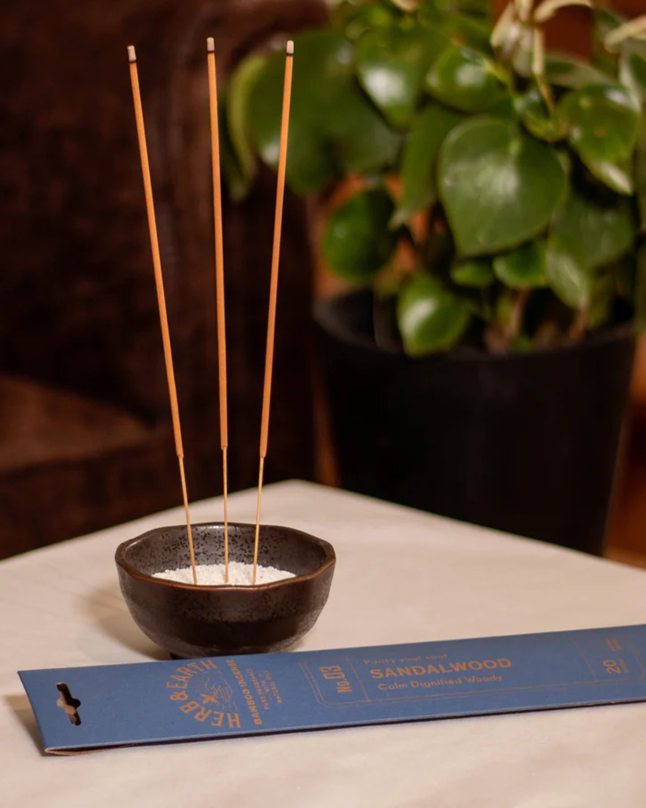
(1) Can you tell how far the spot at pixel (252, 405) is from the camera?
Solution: approximately 1247 millimeters
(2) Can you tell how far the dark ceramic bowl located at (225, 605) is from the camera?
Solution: approximately 625 millimeters
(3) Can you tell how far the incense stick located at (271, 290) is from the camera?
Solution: approximately 639 millimeters
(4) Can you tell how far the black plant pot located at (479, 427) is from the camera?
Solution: approximately 1025 millimeters
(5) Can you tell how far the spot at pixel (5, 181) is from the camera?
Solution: approximately 1220 millimeters
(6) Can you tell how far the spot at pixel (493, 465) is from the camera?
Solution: approximately 1038 millimeters
